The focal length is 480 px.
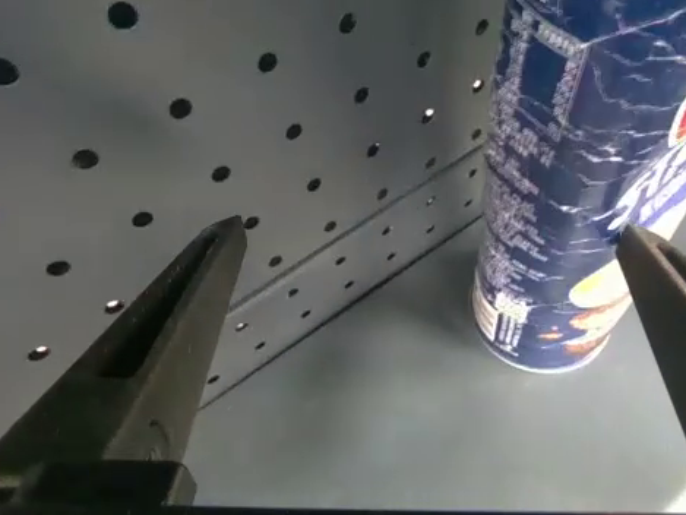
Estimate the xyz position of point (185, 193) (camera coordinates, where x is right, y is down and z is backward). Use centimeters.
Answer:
(-4.4, -1.8, -14.1)

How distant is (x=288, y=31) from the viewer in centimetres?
12.4

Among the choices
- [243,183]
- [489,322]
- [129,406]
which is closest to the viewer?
[129,406]

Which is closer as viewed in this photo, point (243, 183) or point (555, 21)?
point (555, 21)

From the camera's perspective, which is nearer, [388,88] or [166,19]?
[166,19]

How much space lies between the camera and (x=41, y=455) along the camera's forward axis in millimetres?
69

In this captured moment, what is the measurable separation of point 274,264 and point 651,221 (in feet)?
0.413

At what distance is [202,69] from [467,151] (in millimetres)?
127

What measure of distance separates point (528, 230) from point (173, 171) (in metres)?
0.099

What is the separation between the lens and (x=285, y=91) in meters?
0.136

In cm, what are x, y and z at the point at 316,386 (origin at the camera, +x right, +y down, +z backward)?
(-1.2, 5.9, -22.3)

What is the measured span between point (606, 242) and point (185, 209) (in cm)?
11.9

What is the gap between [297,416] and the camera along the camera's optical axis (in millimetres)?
217

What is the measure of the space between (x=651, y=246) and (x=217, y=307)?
0.331ft

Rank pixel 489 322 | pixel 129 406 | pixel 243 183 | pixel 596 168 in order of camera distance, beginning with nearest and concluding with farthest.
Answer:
pixel 129 406 → pixel 596 168 → pixel 243 183 → pixel 489 322

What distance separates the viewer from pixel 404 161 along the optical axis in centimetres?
18.9

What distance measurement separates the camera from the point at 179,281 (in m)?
0.104

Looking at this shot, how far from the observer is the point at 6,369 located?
14.7 centimetres

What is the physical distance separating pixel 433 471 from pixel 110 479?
0.161 meters

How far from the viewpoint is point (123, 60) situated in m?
0.108

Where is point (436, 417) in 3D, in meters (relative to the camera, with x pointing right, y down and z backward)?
(0.041, 0.071, -0.209)

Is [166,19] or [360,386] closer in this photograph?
[166,19]

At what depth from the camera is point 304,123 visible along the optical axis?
14.8 cm
